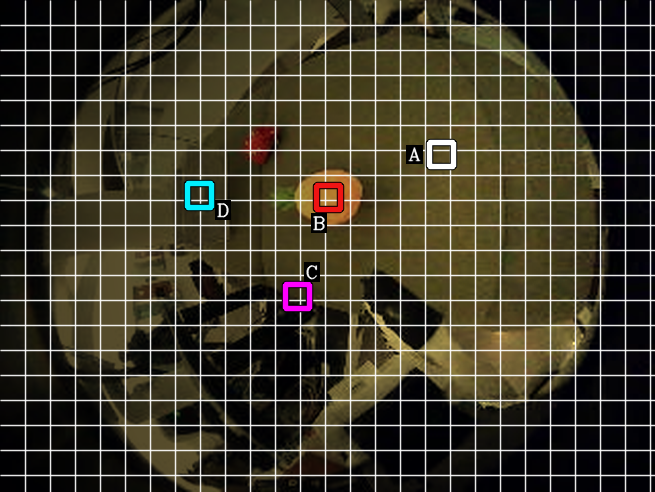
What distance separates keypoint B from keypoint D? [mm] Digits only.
458
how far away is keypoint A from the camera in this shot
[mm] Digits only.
195
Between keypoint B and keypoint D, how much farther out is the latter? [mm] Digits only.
199
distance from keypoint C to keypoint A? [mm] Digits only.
430
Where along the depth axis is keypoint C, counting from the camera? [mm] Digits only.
382
